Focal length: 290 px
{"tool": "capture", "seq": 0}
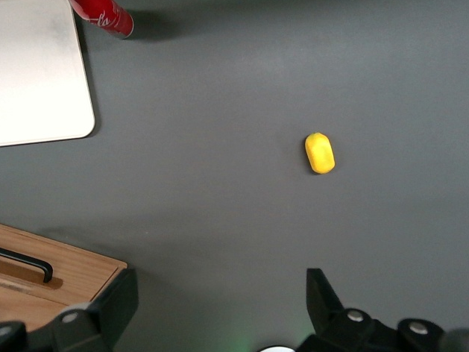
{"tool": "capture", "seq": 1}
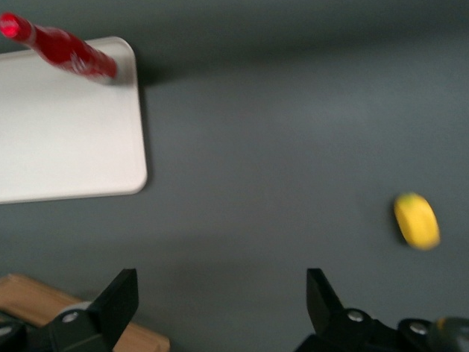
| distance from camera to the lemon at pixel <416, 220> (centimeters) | 41.5 |
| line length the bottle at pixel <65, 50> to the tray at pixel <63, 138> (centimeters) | 19.4 |
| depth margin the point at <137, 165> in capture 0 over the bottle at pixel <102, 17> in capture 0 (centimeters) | 15.8 |
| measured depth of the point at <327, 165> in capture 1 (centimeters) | 46.8 |
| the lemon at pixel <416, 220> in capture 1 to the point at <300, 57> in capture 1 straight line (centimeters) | 30.6 |
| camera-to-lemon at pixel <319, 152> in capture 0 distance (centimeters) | 53.5 |
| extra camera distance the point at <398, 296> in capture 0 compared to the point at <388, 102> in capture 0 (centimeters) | 8.5 |
